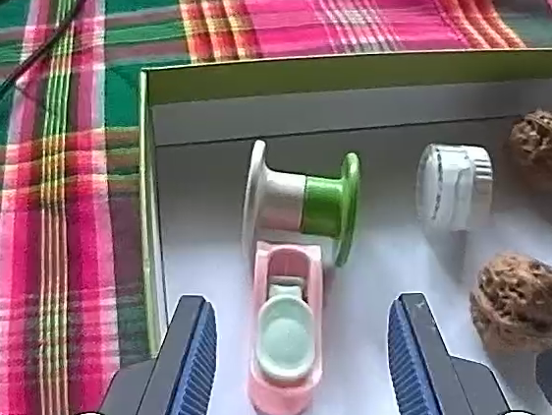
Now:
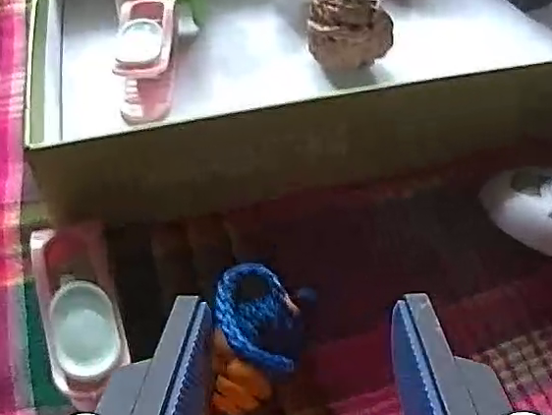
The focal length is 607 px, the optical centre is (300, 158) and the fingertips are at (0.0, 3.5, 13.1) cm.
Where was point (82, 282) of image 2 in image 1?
out of view
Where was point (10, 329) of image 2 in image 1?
out of view
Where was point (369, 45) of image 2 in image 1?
[549, 340]
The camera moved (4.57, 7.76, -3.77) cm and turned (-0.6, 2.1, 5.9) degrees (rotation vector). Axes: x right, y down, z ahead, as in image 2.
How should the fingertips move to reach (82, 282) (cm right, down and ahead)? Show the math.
In image 1: out of view, so can't triangulate
Depth by eye ≈ 12.5 cm
Right of the camera ≈ -4.8 cm
Down from the camera ≈ 2.7 cm
From the fingertips = (right, down, depth) - fingertips = (-4.8, 2.7, 12.5) - (0.0, 3.5, 13.1) = (-4.8, -0.8, -0.6) cm
Between the fingers? maybe
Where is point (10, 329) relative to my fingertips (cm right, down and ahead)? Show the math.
In image 1: out of view, so can't triangulate
Depth by eye ≈ 13.8 cm
Right of the camera ≈ -7.4 cm
Down from the camera ≈ 4.4 cm
From the fingertips = (right, down, depth) - fingertips = (-7.4, 4.4, 13.8) - (0.0, 3.5, 13.1) = (-7.4, 0.9, 0.7) cm
Between the fingers? no
